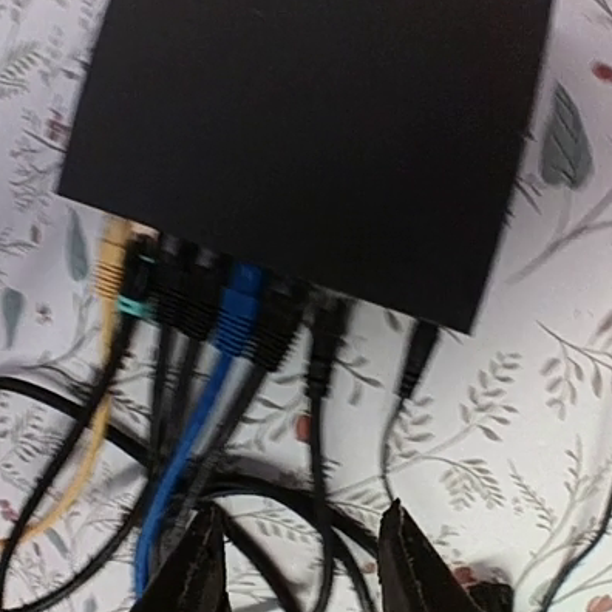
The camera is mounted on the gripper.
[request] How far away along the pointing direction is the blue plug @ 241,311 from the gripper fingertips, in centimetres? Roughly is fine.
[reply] roughly 8 centimetres
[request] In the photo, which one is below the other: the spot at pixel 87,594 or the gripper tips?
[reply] the spot at pixel 87,594
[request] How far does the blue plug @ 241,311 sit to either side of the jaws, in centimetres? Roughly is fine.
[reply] 2 centimetres to the left
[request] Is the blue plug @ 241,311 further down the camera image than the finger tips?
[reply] no
